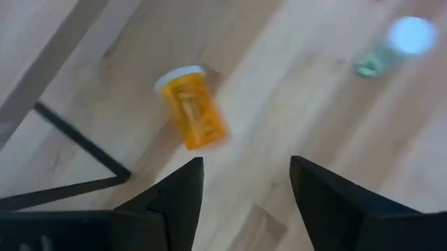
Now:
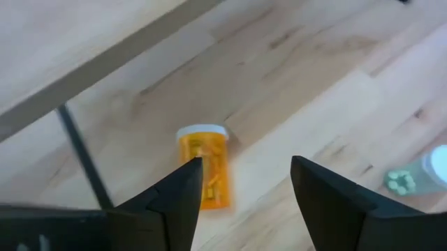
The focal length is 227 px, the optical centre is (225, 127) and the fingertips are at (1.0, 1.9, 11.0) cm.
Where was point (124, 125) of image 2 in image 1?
[101, 94]
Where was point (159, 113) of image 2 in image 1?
[130, 70]
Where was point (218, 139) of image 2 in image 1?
[196, 78]
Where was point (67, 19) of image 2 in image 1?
out of view
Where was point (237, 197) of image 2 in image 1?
[231, 125]
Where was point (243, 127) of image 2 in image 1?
[217, 59]
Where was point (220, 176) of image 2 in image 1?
[210, 111]
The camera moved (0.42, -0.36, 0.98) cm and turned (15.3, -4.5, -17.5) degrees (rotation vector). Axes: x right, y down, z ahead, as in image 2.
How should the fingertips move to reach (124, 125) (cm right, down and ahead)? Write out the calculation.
Same point in image 1: (101, 94)
Lens distortion: small
With the camera's turn undone = (101, 94) rotated by (-15.3, 4.5, 17.5) degrees = (131, 123)
Parallax in x = 131 - 124 = 7 px, too small to triangulate
Estimated depth ~ 25.1 cm
Right of the camera = (x - centre x) * depth / focal length = (124 - 225) * 25.1 / 227 = -11.2 cm
Down from the camera = (y - centre y) * depth / focal length = (125 - 127) * 25.1 / 227 = -0.2 cm
Offset = (right, down, depth) - fingertips = (-11.2, -0.2, 25.1) - (1.0, 1.9, 11.0) = (-12.2, -2.1, 14.1) cm
Between the fingers? no
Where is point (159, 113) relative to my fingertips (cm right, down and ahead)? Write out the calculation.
Same point in image 1: (130, 70)
Lens distortion: small
With the camera's turn undone = (130, 70) rotated by (-15.3, 4.5, 17.5) degrees = (165, 110)
Parallax in x = 165 - 159 = 6 px, too small to triangulate
Estimated depth ~ 25.1 cm
Right of the camera = (x - centre x) * depth / focal length = (159 - 225) * 25.1 / 227 = -7.3 cm
Down from the camera = (y - centre y) * depth / focal length = (113 - 127) * 25.1 / 227 = -1.5 cm
Offset = (right, down, depth) - fingertips = (-7.3, -1.5, 25.1) - (1.0, 1.9, 11.0) = (-8.3, -3.4, 14.1) cm
Between the fingers? no
